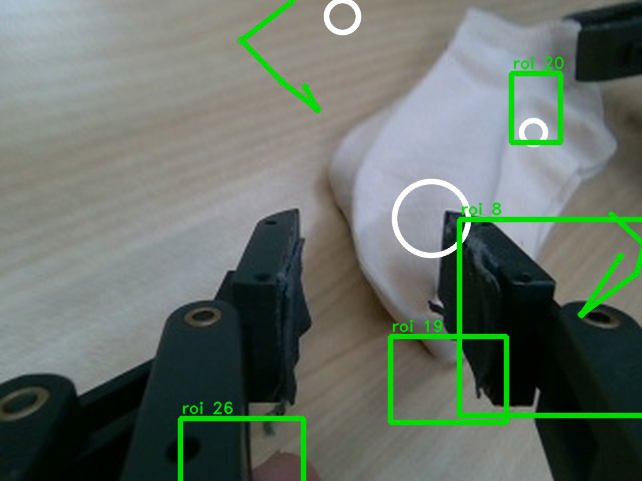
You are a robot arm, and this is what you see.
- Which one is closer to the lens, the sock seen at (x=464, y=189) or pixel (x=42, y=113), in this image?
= pixel (x=42, y=113)
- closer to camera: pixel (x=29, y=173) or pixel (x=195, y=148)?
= pixel (x=29, y=173)
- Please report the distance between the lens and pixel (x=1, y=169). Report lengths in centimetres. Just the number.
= 10.8
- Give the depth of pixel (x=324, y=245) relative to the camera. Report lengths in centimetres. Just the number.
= 13.2
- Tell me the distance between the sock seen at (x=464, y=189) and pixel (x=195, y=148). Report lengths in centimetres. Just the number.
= 9.0
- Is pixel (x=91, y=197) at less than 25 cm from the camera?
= Yes
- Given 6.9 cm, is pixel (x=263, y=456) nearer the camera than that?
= No
